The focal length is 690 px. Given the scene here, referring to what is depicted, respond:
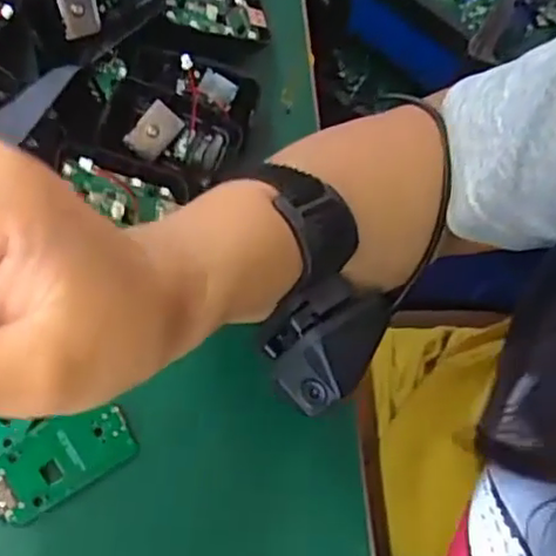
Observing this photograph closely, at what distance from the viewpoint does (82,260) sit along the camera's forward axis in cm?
16.5

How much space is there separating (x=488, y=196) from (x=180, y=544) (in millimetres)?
221

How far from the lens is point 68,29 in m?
0.347

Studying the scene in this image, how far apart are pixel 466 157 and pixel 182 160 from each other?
13.6cm

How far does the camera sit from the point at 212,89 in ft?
1.185

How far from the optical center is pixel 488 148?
318mm

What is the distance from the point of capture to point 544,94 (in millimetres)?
293

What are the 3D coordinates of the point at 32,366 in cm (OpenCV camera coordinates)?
(-5.9, 2.1, 15.5)

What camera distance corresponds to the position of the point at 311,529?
359mm

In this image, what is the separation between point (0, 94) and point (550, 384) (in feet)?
0.945

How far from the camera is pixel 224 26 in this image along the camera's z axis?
38.6 cm

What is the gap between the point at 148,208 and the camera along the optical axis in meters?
0.328

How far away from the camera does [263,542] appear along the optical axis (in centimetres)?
35.6

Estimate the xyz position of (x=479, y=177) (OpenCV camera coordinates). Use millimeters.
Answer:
(83, -43, 320)

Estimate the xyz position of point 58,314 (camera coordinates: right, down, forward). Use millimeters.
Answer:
(-54, 9, 159)
